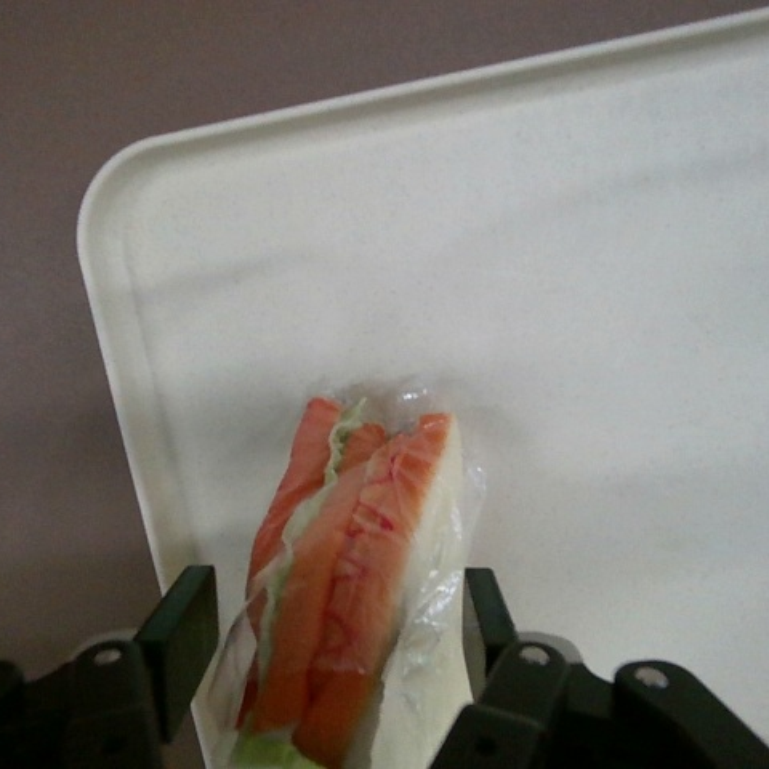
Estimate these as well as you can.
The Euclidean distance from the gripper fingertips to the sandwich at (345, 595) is 0.015 meters.
